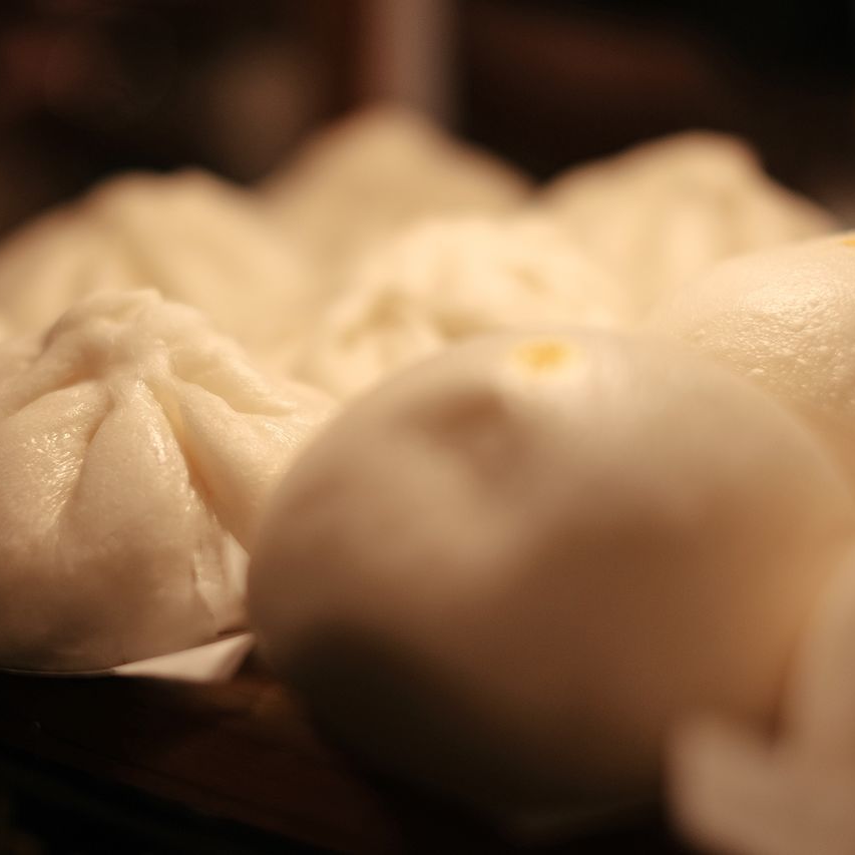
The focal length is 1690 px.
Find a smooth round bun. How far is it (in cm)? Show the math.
Pixel: (542, 561)
Edge pixels: (255, 627), (850, 494)
Span in the image = sqrt((850 - 255)^2 + (627 - 494)^2) = 610 px
True span: about 9.3 cm
Distance = focal length * true span / span in the image = 1690 * 9.3 / 610 = 25.8 cm
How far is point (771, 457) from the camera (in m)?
0.261
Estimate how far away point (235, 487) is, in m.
0.335
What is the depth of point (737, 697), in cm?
25.7
